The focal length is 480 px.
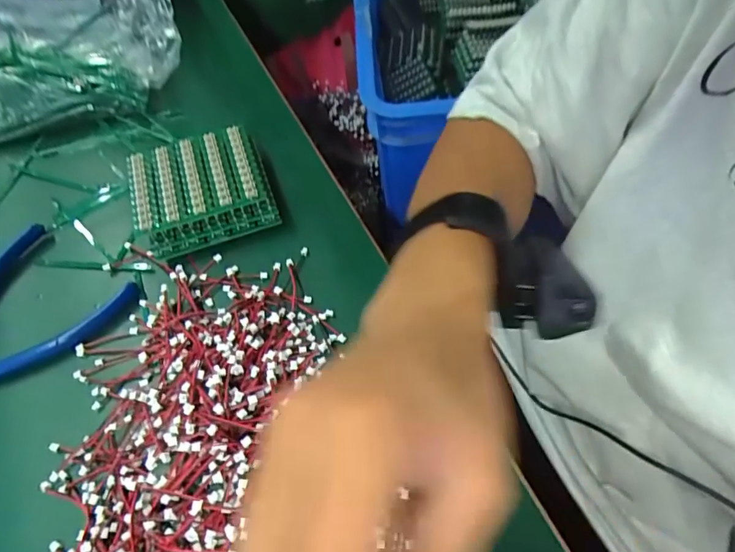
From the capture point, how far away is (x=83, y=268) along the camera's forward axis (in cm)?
33.8

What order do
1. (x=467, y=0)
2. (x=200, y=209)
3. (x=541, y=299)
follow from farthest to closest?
1. (x=467, y=0)
2. (x=200, y=209)
3. (x=541, y=299)

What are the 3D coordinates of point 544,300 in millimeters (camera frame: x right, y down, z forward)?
(85, 12, 230)

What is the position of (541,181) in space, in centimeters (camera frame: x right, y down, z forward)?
(11.8, -6.4, 32.5)

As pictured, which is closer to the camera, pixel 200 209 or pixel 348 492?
pixel 348 492

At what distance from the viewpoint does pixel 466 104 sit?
0.310 meters

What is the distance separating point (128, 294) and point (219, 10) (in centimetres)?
33.4

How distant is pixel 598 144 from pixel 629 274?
82mm

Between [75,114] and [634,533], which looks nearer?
[634,533]

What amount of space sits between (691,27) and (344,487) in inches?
9.37

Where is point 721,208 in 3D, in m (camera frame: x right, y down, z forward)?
(0.169, -0.032, 0.229)

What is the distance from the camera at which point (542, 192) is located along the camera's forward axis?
335 mm

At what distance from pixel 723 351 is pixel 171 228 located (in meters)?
0.336

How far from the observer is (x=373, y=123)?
49.6 centimetres

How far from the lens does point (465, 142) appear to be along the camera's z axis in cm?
33.7

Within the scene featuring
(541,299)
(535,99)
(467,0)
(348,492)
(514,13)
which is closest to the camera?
(348,492)

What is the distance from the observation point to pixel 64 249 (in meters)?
0.349

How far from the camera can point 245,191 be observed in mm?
327

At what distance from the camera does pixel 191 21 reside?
1.565ft

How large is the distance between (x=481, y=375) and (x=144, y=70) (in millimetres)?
412

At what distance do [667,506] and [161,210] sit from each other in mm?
401

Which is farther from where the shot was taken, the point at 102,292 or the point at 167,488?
the point at 102,292

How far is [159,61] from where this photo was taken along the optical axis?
43.7 cm
